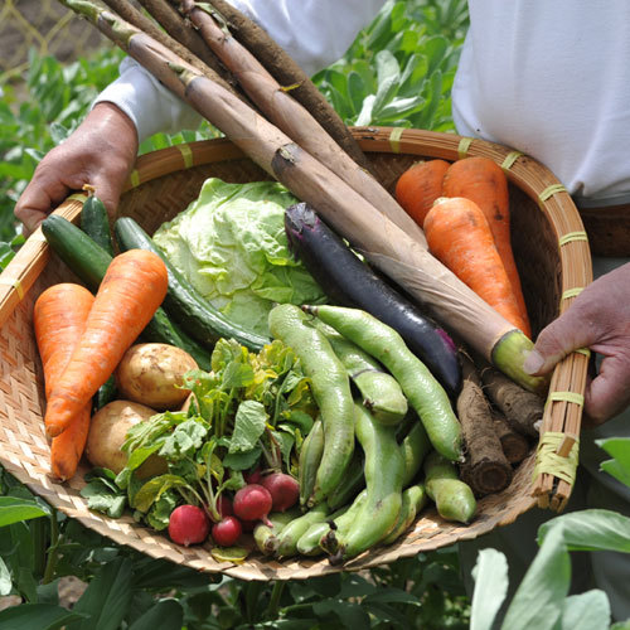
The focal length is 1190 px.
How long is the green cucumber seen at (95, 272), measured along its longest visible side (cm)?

approx. 20.9cm

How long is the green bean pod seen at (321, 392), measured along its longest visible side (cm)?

approx. 14.8cm

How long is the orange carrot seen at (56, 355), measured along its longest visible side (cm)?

approx. 17.3cm

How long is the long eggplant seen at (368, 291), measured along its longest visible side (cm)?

approx. 21.5cm

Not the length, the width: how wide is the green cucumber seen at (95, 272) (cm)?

approx. 3.7cm

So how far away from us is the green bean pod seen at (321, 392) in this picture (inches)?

approx. 39.0in

